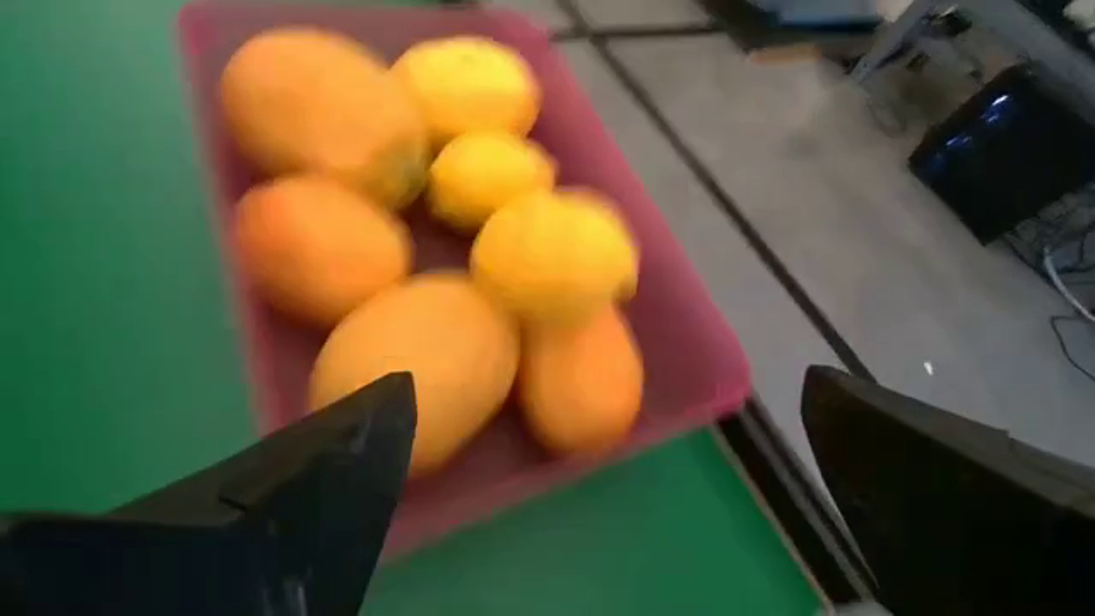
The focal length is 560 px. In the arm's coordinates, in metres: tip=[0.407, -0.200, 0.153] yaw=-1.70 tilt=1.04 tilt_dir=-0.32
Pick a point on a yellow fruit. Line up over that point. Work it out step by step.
Yellow fruit: at (428, 331)
Where the gripper would land: (459, 565)
Offset right in the image ~ -0.030 m
Offset up in the image ~ 0.060 m
Image right, in the arm's axes = (cos(yaw), sin(yaw)) = (cos(-1.70), sin(-1.70)) = (-0.129, -0.992)
Image up, in the arm's axes = (-sin(yaw), cos(yaw)) = (0.992, -0.129)
Move = offset right * image right + offset up * image up = -0.030 * (-0.129, -0.992) + 0.060 * (0.992, -0.129) = (0.063, 0.022) m
Target = tip + move = (0.407, -0.200) + (0.063, 0.022) = (0.470, -0.178) m
Length of the move = sqrt(0.063**2 + 0.022**2) = 0.067 m
Lined up before the move (within 0.02 m)? 0.067 >= 0.02, so no
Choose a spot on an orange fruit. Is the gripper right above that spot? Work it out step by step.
Orange fruit: at (325, 247)
Where the gripper would land: (459, 565)
Offset right in the image ~ -0.073 m
Offset up in the image ~ 0.097 m
Image right, in the arm's axes = (cos(yaw), sin(yaw)) = (cos(-1.70), sin(-1.70)) = (-0.129, -0.992)
Image up, in the arm's axes = (-sin(yaw), cos(yaw)) = (0.992, -0.129)
Move = offset right * image right + offset up * image up = -0.073 * (-0.129, -0.992) + 0.097 * (0.992, -0.129) = (0.106, 0.060) m
Target = tip + move = (0.407, -0.200) + (0.106, 0.060) = (0.513, -0.140) m
Length of the move = sqrt(0.106**2 + 0.060**2) = 0.122 m
Lined up (within 0.02 m)? 0.122 >= 0.02, so no
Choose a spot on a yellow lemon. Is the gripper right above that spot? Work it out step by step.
Yellow lemon: at (491, 168)
Where the gripper would land: (459, 565)
Offset right in the image ~ -0.011 m (measured parallel to the ground, though from here the point appears right of the landing spot)
Offset up in the image ~ 0.172 m
Image right, in the arm's axes = (cos(yaw), sin(yaw)) = (cos(-1.70), sin(-1.70)) = (-0.129, -0.992)
Image up, in the arm's axes = (-sin(yaw), cos(yaw)) = (0.992, -0.129)
Move = offset right * image right + offset up * image up = -0.011 * (-0.129, -0.992) + 0.172 * (0.992, -0.129) = (0.172, -0.011) m
Target = tip + move = (0.407, -0.200) + (0.172, -0.011) = (0.579, -0.211) m
Length of the move = sqrt(0.172**2 + (-0.011)**2) = 0.172 m
Lined up (within 0.02 m)? 0.172 >= 0.02, so no
